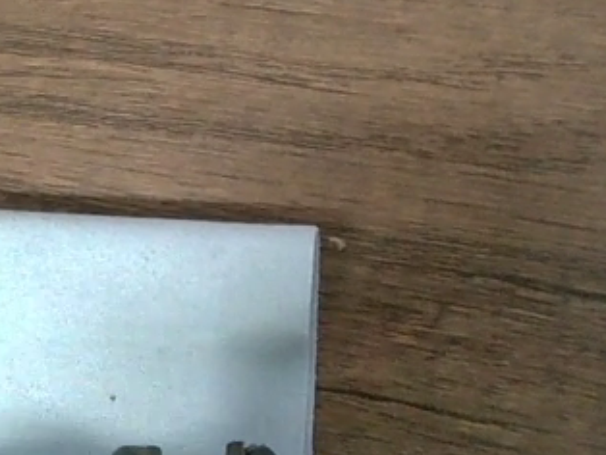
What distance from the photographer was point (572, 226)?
11.3 cm

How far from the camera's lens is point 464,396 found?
0.113m

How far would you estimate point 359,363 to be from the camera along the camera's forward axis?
0.114 m

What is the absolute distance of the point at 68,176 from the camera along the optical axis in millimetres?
118

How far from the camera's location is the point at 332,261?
0.376 feet

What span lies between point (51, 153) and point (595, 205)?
82 mm

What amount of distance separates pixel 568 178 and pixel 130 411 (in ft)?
0.238

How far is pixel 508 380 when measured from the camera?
0.369 feet

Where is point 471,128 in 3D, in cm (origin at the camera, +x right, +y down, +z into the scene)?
(2.4, -1.4, 11.4)

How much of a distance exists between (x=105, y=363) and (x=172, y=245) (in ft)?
0.069

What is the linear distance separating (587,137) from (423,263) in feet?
0.093

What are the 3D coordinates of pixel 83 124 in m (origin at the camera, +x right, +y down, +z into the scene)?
(-0.035, -0.017, 0.118)

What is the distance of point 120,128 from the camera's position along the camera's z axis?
0.386 feet

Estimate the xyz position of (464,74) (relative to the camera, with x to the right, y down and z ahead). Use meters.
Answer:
(0.023, -0.022, 0.114)

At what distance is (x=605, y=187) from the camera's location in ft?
0.369

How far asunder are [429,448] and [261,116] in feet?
0.180

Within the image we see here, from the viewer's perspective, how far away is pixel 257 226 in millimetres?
114

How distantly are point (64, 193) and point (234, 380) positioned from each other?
40 mm
